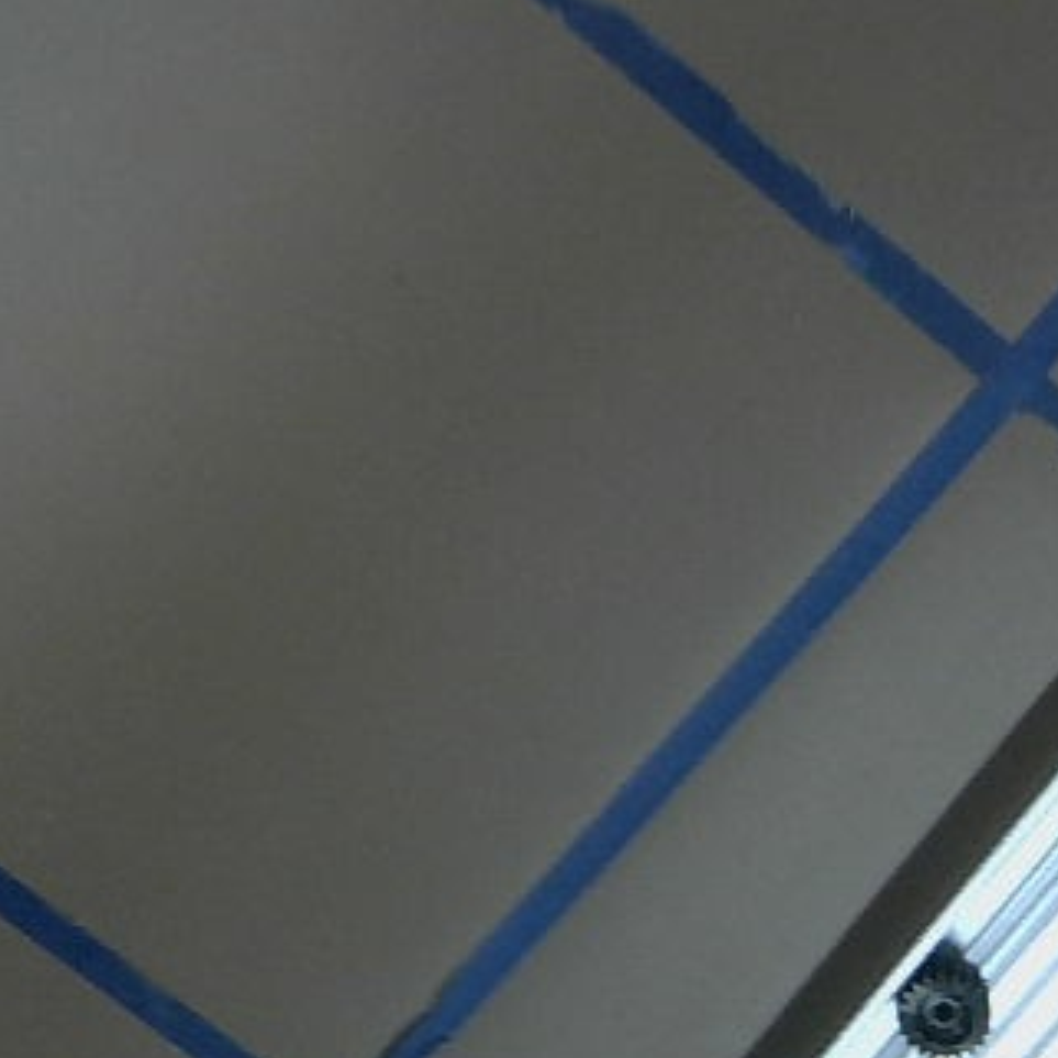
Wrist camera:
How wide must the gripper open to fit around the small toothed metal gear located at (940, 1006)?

0.023 m

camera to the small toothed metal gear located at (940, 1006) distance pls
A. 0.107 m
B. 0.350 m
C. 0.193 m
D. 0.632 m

B

